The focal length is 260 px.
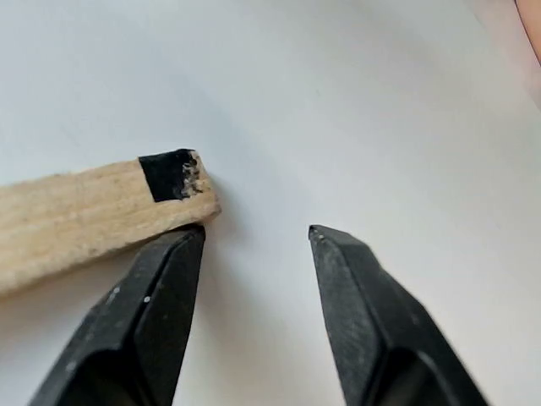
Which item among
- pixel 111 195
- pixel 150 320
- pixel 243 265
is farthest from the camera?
pixel 243 265

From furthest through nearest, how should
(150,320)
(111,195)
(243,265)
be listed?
1. (243,265)
2. (111,195)
3. (150,320)

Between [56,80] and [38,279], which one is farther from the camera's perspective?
[56,80]

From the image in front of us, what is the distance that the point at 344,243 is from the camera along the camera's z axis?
0.07m

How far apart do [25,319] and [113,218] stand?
38 millimetres

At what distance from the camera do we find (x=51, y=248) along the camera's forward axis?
7.1 cm

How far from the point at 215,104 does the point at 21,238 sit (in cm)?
8.8

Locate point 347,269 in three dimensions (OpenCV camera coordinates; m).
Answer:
(0.022, 0.014, 0.067)

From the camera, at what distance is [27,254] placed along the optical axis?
6.9 cm

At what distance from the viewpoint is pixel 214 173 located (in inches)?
4.30

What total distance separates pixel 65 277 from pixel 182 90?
0.281 ft

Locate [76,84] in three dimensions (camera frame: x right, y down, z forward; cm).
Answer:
(-7.0, -5.0, 9.6)

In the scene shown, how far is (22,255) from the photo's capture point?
0.223ft

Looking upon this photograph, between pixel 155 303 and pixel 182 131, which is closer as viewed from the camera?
pixel 155 303

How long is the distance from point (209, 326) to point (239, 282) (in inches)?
0.77

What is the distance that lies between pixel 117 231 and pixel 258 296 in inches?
2.22

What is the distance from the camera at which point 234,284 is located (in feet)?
0.33

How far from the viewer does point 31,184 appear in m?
0.07

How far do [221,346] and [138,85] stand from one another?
10.7 cm

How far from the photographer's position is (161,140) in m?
0.10

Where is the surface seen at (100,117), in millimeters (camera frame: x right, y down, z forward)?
(-61, -37, 96)

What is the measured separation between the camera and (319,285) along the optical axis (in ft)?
0.31
